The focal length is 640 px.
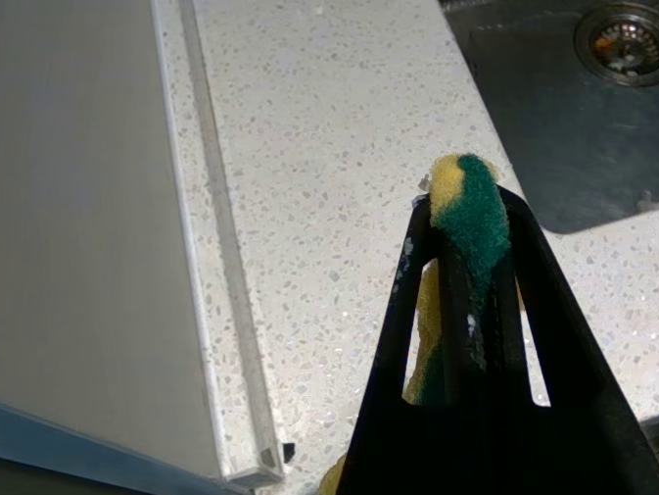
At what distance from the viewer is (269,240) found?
34.7 cm

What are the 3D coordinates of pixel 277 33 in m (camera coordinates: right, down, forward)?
(-0.033, -0.138, 0.417)

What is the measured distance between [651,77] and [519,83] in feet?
0.47

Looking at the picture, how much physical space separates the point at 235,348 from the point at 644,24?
611 millimetres

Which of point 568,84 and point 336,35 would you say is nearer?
point 336,35

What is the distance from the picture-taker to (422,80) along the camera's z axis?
38.3cm

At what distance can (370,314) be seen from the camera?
12.47 inches

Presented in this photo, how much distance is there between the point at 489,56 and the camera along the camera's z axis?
666 millimetres

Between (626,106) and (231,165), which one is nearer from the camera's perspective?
(231,165)

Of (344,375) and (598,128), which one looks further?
(598,128)

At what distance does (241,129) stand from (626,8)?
0.53 meters

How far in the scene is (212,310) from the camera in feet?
1.03

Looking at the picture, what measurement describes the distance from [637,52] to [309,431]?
22.68 inches

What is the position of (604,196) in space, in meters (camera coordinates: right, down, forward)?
(0.262, -0.049, 0.578)

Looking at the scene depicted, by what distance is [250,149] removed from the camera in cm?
37.6

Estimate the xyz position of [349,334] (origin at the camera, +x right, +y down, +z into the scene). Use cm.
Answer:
(1.0, 4.3, 31.6)

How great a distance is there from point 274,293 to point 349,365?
55 millimetres

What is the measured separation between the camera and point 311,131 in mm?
376

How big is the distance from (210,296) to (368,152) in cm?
12.0

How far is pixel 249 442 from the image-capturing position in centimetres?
28.2

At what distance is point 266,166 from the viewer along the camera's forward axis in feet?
1.21
